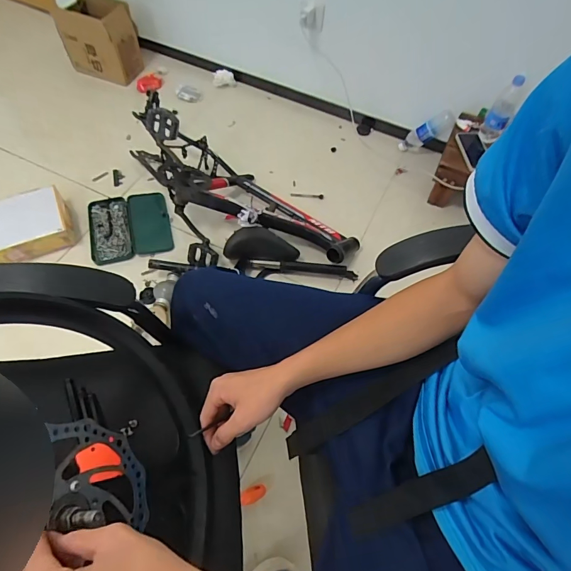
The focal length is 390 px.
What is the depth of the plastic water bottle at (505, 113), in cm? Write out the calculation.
Edge pixels: (525, 76), (482, 141)
Real size ≈ 24.9 cm
Size in pixels = sqrt((525 - 482)^2 + (141 - 76)^2) = 78 px
Depth = focal length * real size / size in pixels = 390 * 24.9 / 78 = 124.5 cm
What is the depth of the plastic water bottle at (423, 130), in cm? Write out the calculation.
Edge pixels: (400, 150), (454, 116)
Real size ≈ 24.2 cm
Size in pixels = sqrt((454 - 400)^2 + (150 - 116)^2) = 64 px
Depth = focal length * real size / size in pixels = 390 * 24.2 / 64 = 147.5 cm
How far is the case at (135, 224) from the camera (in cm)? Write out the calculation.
Edge pixels: (89, 235), (170, 220)
Real size ≈ 26.5 cm
Size in pixels = sqrt((170 - 89)^2 + (235 - 220)^2) = 82 px
Depth = focal length * real size / size in pixels = 390 * 26.5 / 82 = 126.0 cm
